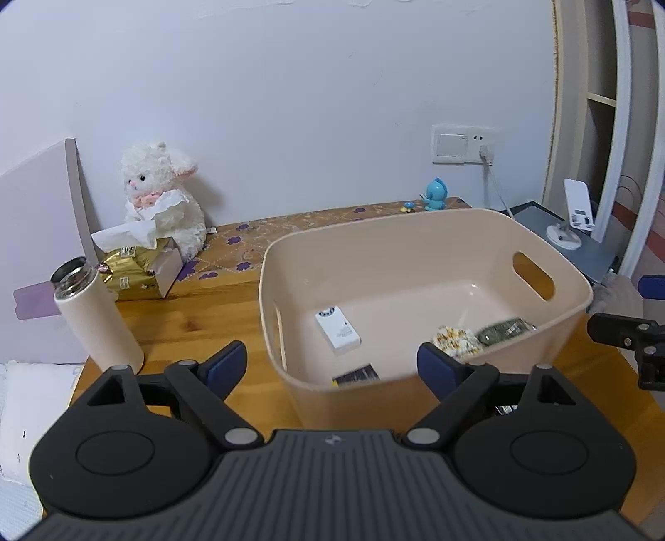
Check whether the width of the white box is under 1.5 centimeters. Answer: No
depth from camera for the white box Answer: Around 35.2 centimeters
Estimate how far the white box located at x=337, y=329 lies from the cream bottle located at x=96, y=316 in the physical scene. Answer: Around 27.5 centimeters
Is the cream bottle nearer to the camera than the white plush toy, or the other way round? Answer: The cream bottle
